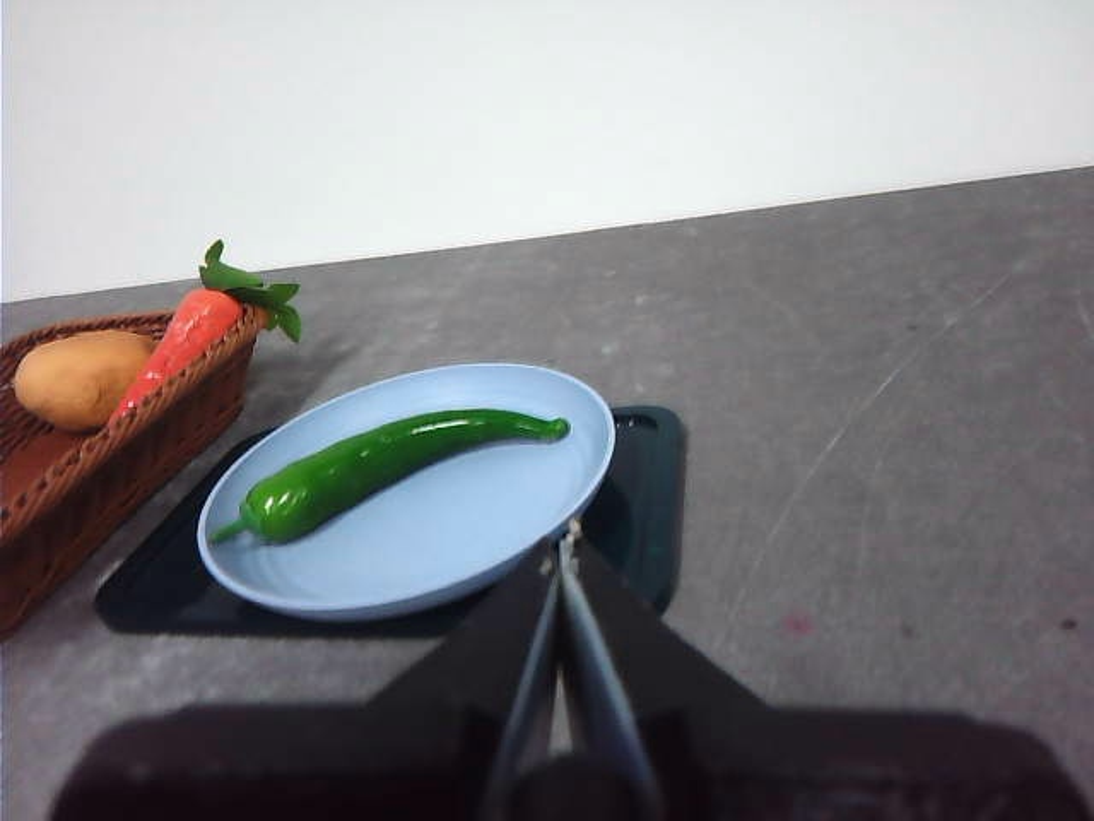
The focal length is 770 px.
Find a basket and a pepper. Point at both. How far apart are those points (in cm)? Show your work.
Basket: at (70, 486), depth ≈ 35.5 cm
Pepper: at (332, 479), depth ≈ 37.2 cm
Offset across the image ≈ 11.5 cm
Depth offset = 37.2 − 35.5 = 1.7 cm
Total distance = √(offset across the image² + depth offset²) = √(11.5² + 1.7²) = 11.6 cm
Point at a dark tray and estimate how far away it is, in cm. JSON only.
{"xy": [161, 590], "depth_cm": 36.0}
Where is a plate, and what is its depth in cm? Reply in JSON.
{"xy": [438, 534], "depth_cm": 35.9}
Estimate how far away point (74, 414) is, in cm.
47.2
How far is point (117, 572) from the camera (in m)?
0.378
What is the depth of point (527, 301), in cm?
60.6
